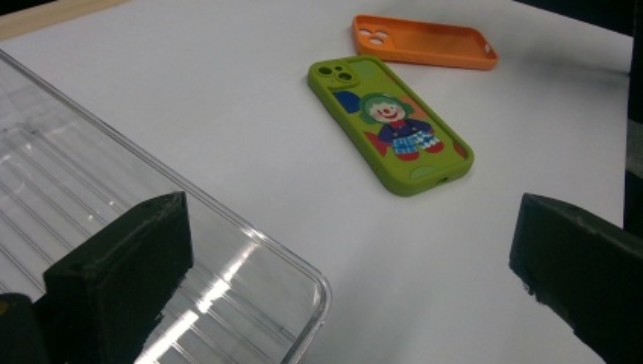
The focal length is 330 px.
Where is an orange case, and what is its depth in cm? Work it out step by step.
Position in the image: (392, 38)
Opposite edges: (353, 34), (493, 51)
Size in pixels = √((493 − 353)² + (51 − 34)²) = 141 px
Actual size ≈ 15.7 cm
Distance = focal length × actual size ÷ size in pixels = 330 × 15.7 ÷ 141 = 36.7 cm
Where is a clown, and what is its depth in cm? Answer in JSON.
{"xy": [405, 134], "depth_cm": 25.0}
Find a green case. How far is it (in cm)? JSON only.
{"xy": [419, 155], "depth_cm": 23.7}
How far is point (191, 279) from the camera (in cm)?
17.3
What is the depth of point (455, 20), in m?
0.416
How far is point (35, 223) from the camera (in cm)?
18.4
